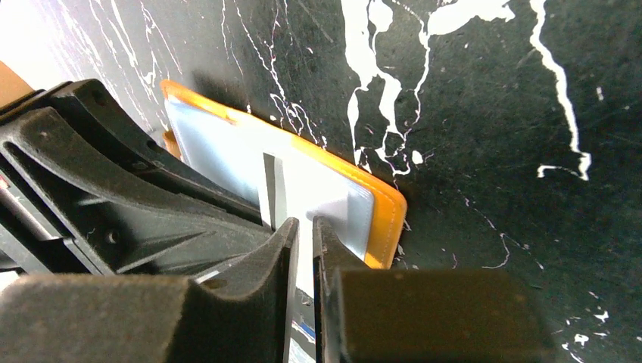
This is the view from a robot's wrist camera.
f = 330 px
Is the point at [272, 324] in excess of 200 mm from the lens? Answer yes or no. no
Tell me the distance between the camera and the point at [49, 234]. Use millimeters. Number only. 136
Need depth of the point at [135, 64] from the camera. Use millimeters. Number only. 235
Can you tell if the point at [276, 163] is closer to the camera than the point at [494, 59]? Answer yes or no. no
